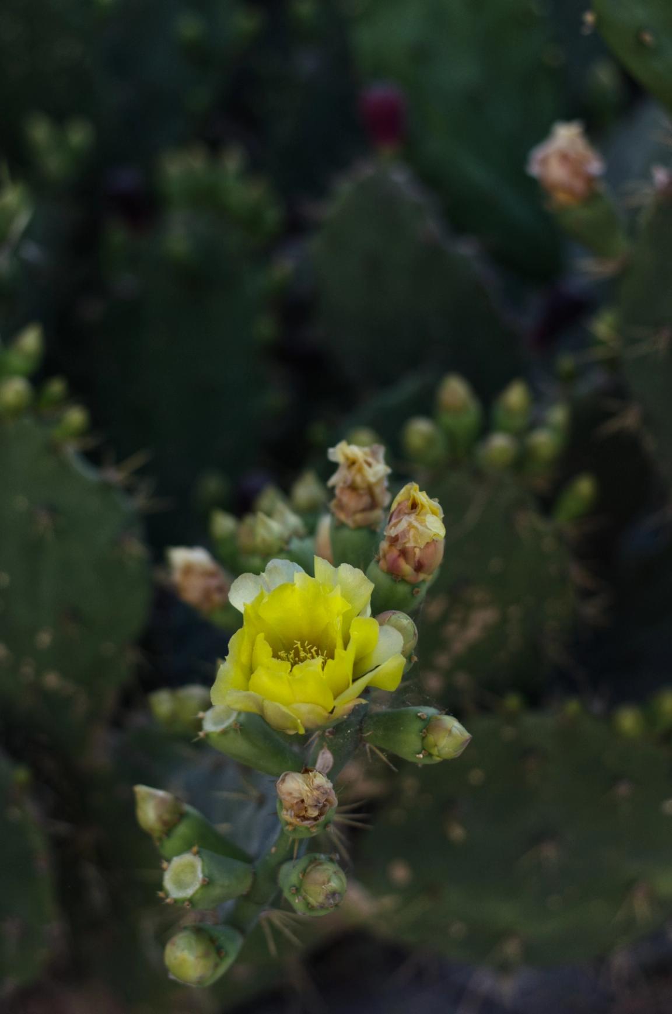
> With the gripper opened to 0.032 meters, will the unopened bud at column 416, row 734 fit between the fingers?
yes
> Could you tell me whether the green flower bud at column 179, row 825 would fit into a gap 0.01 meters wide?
no
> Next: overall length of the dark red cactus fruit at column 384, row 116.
approx. 0.051 meters
